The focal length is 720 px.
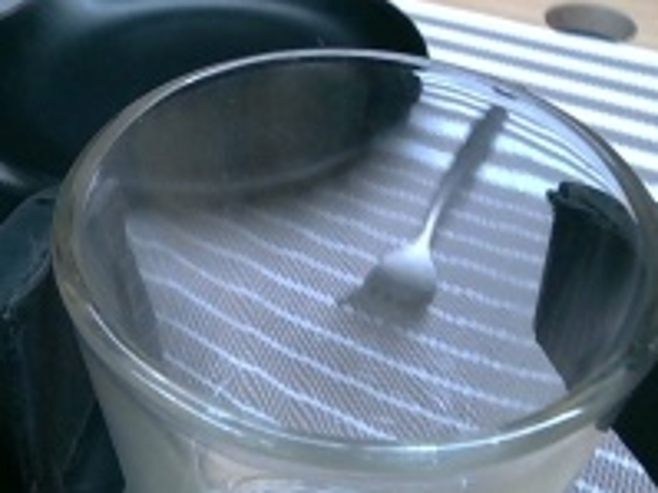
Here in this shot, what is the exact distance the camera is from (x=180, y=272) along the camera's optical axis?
4.43 inches

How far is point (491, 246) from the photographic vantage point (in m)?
0.111

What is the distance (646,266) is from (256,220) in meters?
0.065

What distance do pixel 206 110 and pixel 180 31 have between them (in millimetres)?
290

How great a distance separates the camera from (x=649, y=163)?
0.314 m

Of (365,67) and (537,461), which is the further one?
(365,67)

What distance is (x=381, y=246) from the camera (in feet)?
0.419

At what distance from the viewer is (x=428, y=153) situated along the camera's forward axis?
113 millimetres

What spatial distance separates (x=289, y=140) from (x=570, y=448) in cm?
6.7

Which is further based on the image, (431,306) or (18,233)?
(431,306)

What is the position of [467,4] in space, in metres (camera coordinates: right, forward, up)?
(0.081, 0.422, 0.142)

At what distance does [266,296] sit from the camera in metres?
0.133

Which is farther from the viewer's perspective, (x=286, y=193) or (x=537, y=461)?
(x=286, y=193)

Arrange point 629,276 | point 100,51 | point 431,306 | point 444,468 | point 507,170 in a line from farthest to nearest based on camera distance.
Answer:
point 100,51, point 431,306, point 507,170, point 629,276, point 444,468

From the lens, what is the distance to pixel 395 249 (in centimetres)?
12.7

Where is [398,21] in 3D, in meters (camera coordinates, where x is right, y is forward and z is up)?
(0.033, 0.347, 0.109)

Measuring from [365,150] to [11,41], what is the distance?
282 mm

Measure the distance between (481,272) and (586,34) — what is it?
1.079 ft

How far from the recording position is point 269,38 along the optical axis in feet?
1.203

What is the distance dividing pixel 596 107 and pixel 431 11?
0.389ft

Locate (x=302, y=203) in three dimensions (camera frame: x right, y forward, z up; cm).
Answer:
(-0.5, 12.4, 0.8)

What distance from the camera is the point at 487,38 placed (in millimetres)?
391

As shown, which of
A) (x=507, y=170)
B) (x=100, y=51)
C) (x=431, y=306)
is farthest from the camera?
(x=100, y=51)
